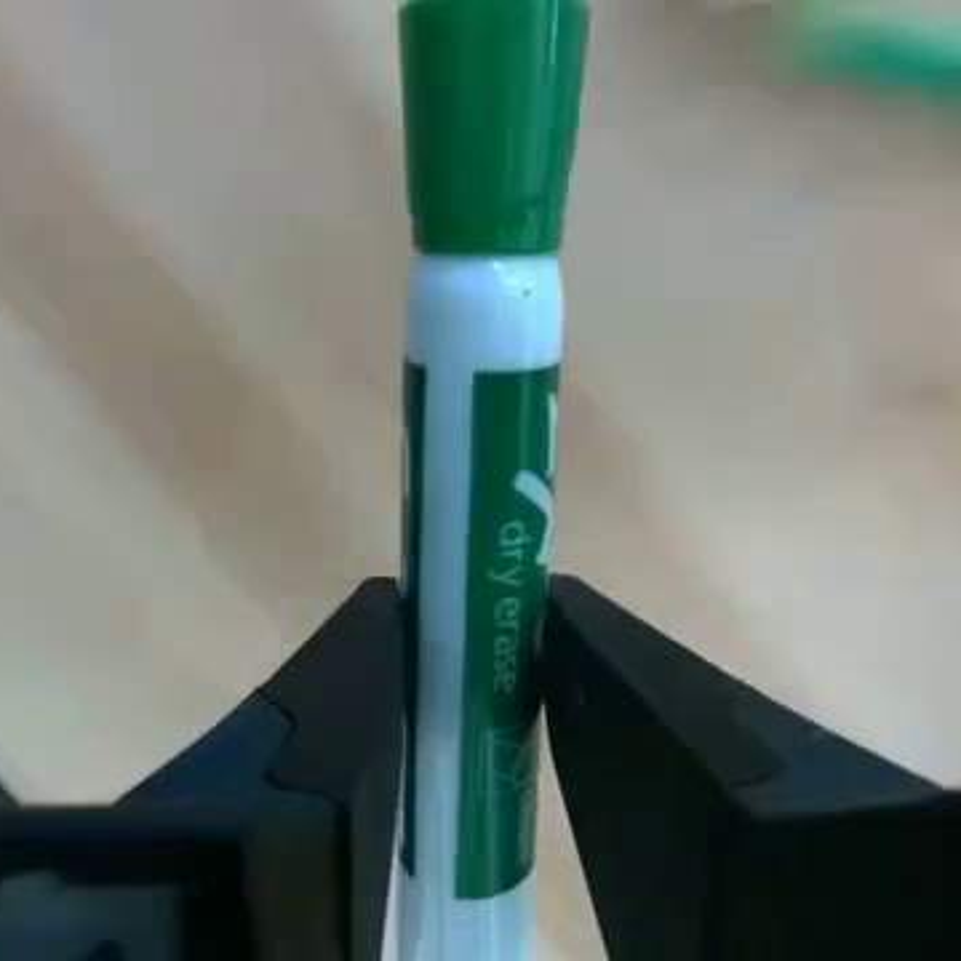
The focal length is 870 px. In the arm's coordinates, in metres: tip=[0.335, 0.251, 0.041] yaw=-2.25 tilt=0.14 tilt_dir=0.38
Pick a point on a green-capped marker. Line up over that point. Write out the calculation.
Green-capped marker: at (479, 425)
Spot straight below the gripper: (487, 621)
Offset right in the image ~ -0.001 m
Offset up in the image ~ 0.029 m
Image right, in the arm's axes = (cos(yaw), sin(yaw)) = (cos(-2.25), sin(-2.25)) = (-0.628, -0.778)
Image up, in the arm's axes = (-sin(yaw), cos(yaw)) = (0.778, -0.628)
Move = offset right * image right + offset up * image up = -0.001 * (-0.628, -0.778) + 0.029 * (0.778, -0.628) = (0.023, -0.017) m
New position = tip + move = (0.335, 0.251) + (0.023, -0.017) = (0.358, 0.234) m
Distance to move = sqrt(0.023**2 + (-0.017)**2) = 0.029 m
Lined up before moving (within 0.02 m)? 0.029 >= 0.02, so no
